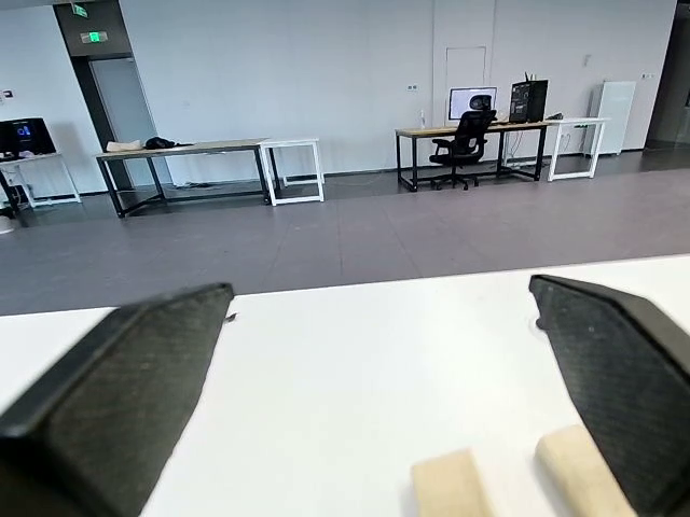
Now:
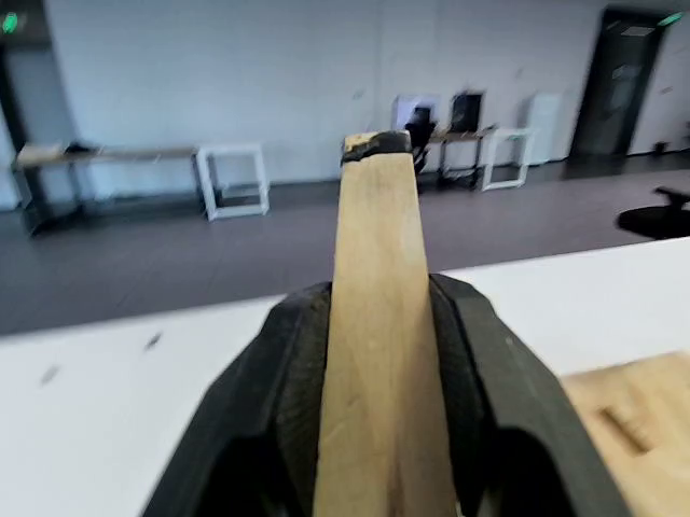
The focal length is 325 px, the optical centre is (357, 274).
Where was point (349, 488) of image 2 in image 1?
out of view
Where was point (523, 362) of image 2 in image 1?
on the gripper
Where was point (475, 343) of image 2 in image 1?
on the gripper
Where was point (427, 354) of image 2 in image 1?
moved
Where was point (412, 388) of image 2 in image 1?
moved
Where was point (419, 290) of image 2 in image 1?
moved
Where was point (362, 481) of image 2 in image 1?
out of view
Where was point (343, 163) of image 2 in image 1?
moved
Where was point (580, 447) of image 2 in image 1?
on the gripper
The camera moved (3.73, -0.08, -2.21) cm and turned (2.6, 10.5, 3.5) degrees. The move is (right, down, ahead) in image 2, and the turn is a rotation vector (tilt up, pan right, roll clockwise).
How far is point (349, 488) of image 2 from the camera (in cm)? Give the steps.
Same point in image 1: out of view, so can't triangulate
Depth ≈ 6.7 cm
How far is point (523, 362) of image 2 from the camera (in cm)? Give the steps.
Same point in image 1: it moves with the camera, so can't triangulate
Depth ≈ 6.0 cm
